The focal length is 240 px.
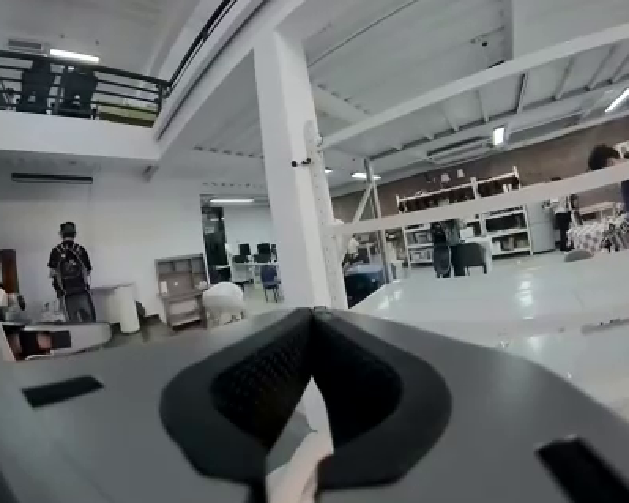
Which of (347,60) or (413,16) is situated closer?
(413,16)

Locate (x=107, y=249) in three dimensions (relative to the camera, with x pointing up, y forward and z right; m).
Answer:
(-0.139, 3.181, -3.300)

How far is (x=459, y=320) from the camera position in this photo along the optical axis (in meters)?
0.83

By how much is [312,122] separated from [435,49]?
1667 mm

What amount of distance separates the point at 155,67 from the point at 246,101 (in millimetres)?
3447

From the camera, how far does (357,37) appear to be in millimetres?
1381

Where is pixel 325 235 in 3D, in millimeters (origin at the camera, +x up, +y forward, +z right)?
(74, 1144, 53)

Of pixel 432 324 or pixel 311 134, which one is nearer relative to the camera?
pixel 432 324

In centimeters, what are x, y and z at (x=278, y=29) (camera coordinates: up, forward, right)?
(126.6, 99.3, -21.4)

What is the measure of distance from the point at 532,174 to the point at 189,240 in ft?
22.10

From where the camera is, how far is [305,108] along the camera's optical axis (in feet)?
3.73

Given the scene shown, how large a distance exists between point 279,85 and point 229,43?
0.85m

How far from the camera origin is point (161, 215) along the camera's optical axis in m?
3.77

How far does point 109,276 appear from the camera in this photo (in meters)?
3.20

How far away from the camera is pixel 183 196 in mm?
4051

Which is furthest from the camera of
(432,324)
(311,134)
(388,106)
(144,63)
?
(144,63)

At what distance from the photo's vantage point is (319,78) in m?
1.89

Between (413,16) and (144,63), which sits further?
(144,63)

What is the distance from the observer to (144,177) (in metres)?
3.52

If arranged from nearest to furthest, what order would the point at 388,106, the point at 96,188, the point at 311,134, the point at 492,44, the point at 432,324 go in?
the point at 432,324
the point at 311,134
the point at 492,44
the point at 388,106
the point at 96,188

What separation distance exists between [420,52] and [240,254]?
499.8 cm

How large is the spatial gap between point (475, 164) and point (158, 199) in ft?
20.50

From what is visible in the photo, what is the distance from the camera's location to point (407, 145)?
52.82 inches
